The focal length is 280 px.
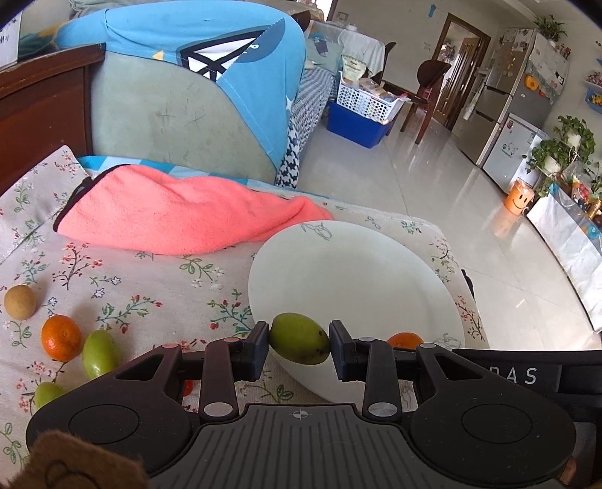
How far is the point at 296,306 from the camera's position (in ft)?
0.719

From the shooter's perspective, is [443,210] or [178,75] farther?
[443,210]

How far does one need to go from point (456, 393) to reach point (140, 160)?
0.433m

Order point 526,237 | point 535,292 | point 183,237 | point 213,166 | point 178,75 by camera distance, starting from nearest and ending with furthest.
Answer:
point 183,237, point 178,75, point 213,166, point 535,292, point 526,237

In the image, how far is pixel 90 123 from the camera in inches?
12.19

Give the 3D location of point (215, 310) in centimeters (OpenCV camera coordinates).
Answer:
(-6.6, 3.7, 20.3)

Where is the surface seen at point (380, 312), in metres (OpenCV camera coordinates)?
(0.070, 0.046, 0.241)

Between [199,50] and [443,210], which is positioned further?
[443,210]

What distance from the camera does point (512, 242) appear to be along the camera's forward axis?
1.336m

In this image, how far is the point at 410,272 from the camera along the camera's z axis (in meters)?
0.285

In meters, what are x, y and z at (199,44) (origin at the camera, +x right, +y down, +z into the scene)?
(-0.123, -0.260, 0.248)

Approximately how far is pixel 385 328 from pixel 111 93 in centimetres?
46.5

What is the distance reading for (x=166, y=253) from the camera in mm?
228

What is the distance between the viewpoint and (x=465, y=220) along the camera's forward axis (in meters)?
1.297

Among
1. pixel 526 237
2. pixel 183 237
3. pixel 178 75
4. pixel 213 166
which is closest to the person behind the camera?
pixel 183 237

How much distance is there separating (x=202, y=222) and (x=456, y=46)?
5.420m

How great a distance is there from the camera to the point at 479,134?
239.0cm

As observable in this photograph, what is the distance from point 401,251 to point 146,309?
259 mm

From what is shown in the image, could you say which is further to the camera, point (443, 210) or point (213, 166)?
point (443, 210)

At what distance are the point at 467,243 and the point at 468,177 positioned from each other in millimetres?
1214

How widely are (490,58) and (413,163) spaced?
2797 mm

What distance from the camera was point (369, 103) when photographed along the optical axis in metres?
1.427

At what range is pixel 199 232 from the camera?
0.784 ft
